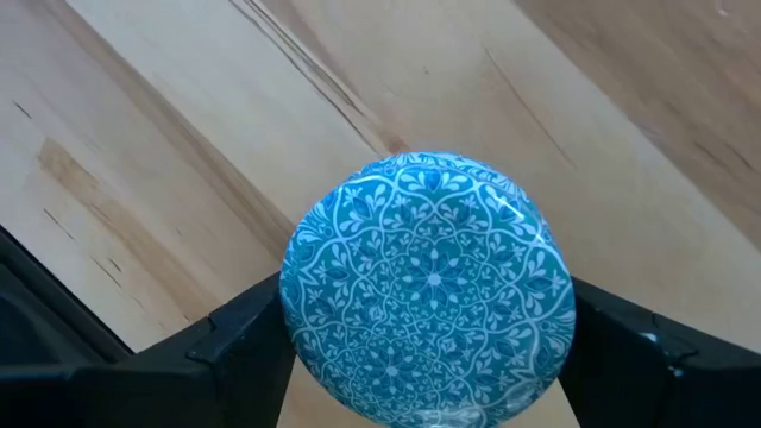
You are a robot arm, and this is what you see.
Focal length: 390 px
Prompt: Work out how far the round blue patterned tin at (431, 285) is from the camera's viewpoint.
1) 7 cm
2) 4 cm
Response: 1)

